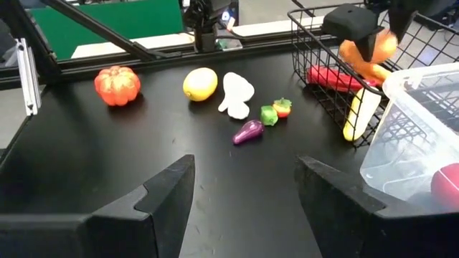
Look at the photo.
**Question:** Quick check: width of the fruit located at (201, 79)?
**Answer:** 7.0 cm

